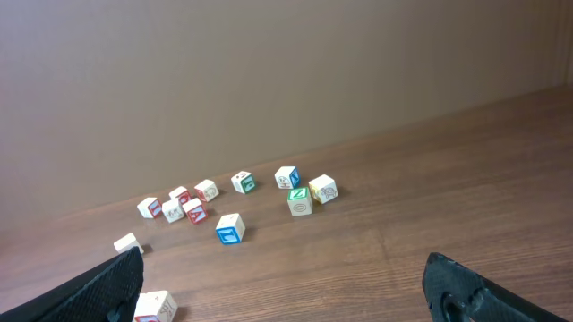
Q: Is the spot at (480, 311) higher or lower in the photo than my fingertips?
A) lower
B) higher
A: A
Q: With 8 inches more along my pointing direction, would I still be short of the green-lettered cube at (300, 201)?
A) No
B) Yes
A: B
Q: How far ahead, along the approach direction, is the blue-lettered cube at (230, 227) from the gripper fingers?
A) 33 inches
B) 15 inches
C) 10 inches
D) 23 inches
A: C
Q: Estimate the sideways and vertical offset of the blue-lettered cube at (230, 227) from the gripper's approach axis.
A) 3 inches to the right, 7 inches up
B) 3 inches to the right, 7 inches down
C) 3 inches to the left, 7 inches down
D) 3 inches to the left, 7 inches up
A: C
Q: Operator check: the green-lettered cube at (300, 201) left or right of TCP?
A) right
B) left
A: A
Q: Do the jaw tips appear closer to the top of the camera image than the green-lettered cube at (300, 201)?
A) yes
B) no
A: B
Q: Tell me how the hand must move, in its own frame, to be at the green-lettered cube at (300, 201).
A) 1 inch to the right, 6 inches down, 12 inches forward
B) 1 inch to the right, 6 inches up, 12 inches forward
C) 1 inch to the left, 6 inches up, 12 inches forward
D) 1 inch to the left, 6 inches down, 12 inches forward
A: A
